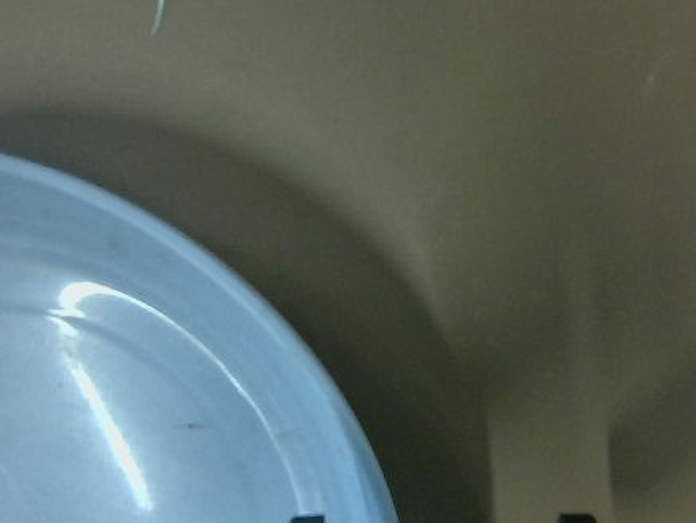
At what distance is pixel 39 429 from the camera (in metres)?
0.18

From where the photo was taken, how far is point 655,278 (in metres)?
0.15

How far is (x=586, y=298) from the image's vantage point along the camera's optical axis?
0.500 ft

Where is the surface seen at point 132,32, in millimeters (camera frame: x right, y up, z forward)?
(-45, 48, 158)

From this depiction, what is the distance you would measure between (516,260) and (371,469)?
2.14 inches

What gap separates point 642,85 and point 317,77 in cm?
6.4

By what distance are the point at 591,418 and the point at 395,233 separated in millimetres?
59

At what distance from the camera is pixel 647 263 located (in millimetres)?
148

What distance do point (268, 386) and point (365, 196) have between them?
4.7 cm

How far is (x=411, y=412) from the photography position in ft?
0.55

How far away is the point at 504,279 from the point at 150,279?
7.7 centimetres

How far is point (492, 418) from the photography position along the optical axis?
0.534ft

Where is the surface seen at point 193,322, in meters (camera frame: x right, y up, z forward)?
(-0.034, -0.014, 0.165)

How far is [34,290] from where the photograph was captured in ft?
0.57

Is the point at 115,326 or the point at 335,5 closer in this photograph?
the point at 335,5

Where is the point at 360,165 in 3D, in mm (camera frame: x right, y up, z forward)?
(3, 20, 155)

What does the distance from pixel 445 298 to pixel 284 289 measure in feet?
0.12

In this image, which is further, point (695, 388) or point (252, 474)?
point (252, 474)

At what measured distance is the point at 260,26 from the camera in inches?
6.01

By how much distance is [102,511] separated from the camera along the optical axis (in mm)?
186
